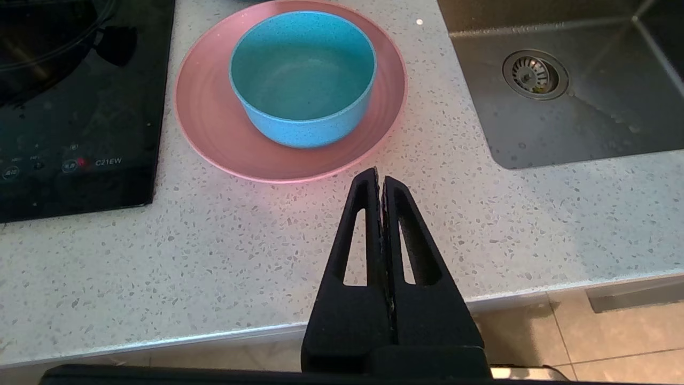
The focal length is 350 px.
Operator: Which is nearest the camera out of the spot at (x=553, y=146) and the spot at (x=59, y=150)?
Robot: spot at (x=59, y=150)
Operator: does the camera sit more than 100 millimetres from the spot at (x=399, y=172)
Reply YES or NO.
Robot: YES
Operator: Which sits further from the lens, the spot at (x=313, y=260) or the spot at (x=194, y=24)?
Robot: spot at (x=194, y=24)
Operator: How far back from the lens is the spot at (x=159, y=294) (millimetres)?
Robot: 258
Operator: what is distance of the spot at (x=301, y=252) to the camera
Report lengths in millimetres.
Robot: 271
